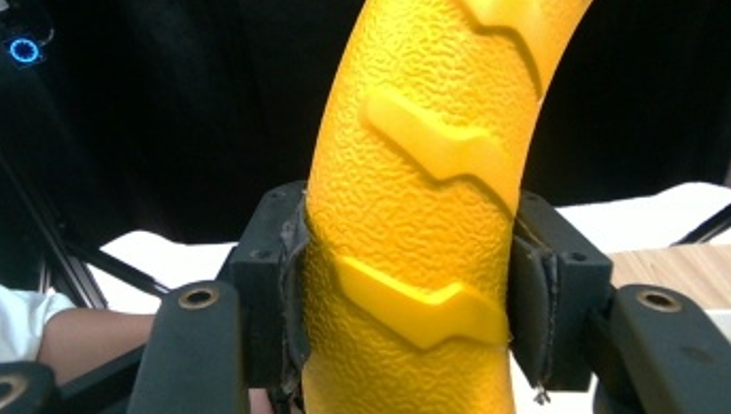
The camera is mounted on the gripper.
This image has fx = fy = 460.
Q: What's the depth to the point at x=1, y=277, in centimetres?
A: 121.1
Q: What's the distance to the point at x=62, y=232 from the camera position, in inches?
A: 52.5
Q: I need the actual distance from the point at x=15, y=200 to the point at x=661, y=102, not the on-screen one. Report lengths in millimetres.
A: 1710
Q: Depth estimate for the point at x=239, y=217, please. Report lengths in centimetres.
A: 138.3
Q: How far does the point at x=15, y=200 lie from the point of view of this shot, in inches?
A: 47.5
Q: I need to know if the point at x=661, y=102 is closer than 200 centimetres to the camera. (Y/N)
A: Y.
